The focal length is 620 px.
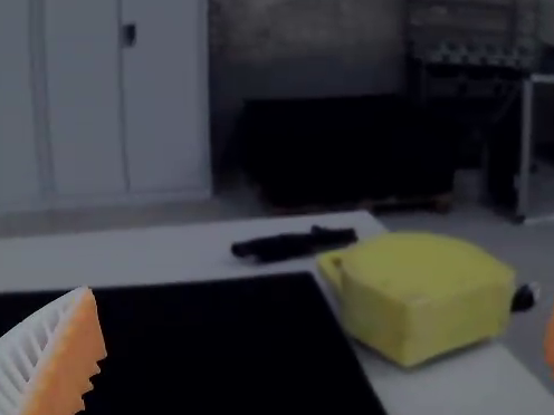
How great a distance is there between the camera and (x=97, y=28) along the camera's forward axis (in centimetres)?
304.2

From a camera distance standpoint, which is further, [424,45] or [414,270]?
[424,45]

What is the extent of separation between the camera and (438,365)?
0.655 metres

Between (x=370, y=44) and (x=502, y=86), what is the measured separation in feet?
2.926

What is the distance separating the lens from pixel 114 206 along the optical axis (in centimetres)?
337.1

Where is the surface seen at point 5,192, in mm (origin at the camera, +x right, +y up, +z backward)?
(-1588, 87, -3243)

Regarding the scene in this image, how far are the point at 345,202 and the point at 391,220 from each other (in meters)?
0.264

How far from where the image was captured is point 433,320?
620 mm

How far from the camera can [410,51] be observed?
373.1cm

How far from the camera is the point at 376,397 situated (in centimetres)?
60.2

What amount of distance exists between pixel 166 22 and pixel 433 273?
9.072 feet

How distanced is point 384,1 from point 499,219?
1.567m

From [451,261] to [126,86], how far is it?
9.120ft

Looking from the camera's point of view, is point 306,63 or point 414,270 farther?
point 306,63

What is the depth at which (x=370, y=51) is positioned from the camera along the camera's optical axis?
12.230 ft

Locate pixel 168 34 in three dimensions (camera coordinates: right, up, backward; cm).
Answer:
(-58.8, 92.0, -312.6)

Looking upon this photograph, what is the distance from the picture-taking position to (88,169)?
10.827 feet

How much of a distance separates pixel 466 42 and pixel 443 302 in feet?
11.299

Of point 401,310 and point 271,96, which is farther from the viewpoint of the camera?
point 271,96

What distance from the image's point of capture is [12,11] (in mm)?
2910

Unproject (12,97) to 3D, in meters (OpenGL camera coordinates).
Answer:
(-1.481, 0.607, -3.072)
